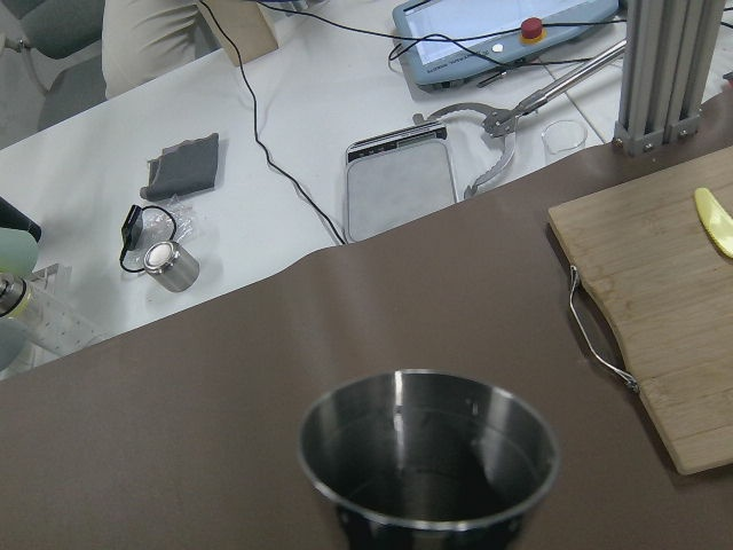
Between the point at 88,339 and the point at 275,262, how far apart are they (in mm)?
253

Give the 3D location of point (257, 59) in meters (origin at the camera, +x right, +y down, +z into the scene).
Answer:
(-0.207, -0.411, 1.000)

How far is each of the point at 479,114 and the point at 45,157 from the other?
85.3cm

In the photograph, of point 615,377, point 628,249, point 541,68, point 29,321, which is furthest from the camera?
point 541,68

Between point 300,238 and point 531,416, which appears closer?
point 531,416

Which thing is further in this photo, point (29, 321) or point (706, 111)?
point (29, 321)

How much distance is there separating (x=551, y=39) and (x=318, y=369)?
0.564 m

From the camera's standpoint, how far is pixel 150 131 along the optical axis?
982 millimetres

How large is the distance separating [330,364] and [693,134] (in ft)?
1.299

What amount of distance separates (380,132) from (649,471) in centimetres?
57.4

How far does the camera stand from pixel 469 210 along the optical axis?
53.0cm

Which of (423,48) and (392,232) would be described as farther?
(423,48)

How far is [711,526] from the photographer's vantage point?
340 millimetres

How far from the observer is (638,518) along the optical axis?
0.355 meters

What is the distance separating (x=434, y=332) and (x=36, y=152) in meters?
0.991

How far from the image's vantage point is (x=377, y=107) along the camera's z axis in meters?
0.822

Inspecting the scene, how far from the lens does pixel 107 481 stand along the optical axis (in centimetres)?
49.5

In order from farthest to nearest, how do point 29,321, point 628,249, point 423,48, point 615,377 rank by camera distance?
point 423,48
point 29,321
point 628,249
point 615,377

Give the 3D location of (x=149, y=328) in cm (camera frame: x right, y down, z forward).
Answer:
(-23.6, 5.5, 57.8)

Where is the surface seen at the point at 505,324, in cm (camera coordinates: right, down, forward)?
(11.8, 4.0, 45.6)

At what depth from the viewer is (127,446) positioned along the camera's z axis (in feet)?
1.669

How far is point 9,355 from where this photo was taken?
64.8cm

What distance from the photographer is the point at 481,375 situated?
0.440 metres
